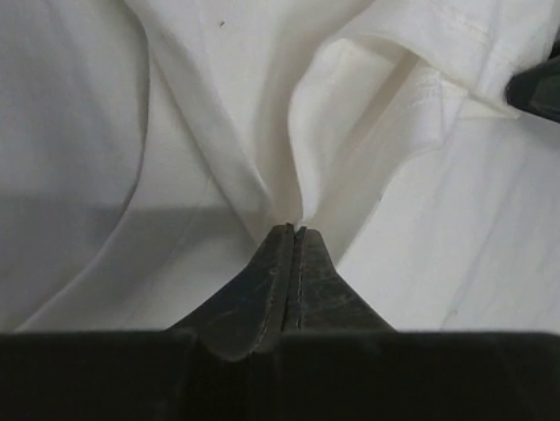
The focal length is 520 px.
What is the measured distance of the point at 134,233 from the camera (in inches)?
5.37

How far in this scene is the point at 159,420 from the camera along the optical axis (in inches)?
1.38

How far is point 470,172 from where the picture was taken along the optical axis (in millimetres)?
211

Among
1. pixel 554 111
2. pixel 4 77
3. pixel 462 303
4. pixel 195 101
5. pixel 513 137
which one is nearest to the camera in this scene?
pixel 4 77

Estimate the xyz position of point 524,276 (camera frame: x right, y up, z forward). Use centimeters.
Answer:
(13.4, -3.6, 27.6)

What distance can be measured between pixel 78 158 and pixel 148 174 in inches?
0.70

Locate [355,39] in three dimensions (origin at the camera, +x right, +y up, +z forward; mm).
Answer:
(21, 48, 141)

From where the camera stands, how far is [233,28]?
129 millimetres

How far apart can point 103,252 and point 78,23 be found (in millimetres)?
55

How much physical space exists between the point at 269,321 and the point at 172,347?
0.154ft

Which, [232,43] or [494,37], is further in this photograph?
[494,37]

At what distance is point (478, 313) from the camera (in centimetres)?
26.0

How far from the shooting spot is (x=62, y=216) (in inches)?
4.90

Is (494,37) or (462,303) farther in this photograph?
(462,303)

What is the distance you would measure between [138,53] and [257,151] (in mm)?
43

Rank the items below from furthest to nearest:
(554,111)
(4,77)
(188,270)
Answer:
1. (554,111)
2. (188,270)
3. (4,77)

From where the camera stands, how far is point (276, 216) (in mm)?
159

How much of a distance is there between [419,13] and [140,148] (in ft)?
0.275

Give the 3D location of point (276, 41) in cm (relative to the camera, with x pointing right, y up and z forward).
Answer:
(-0.1, 4.6, 13.9)

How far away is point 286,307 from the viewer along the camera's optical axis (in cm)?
9.0

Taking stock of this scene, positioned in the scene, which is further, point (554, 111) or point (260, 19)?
point (554, 111)

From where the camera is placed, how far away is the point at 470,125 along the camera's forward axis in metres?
0.200
